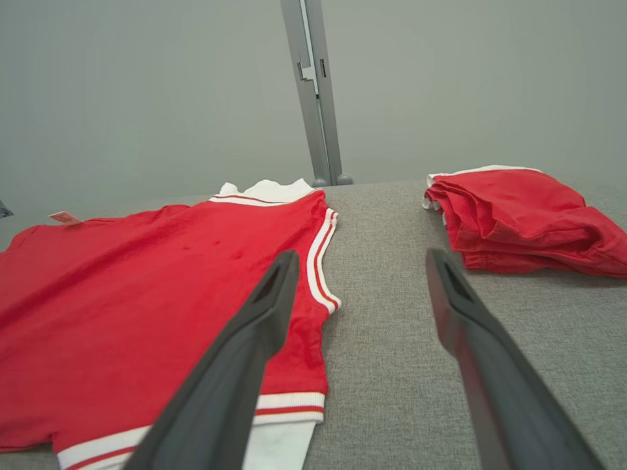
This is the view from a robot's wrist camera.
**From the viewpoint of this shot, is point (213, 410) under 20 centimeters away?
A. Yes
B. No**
A. Yes

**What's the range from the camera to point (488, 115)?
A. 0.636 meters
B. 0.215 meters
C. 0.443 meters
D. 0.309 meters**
A. 0.636 meters

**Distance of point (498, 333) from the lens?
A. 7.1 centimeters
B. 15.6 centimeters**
A. 7.1 centimeters

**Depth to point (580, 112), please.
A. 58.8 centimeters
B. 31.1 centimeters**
A. 58.8 centimeters

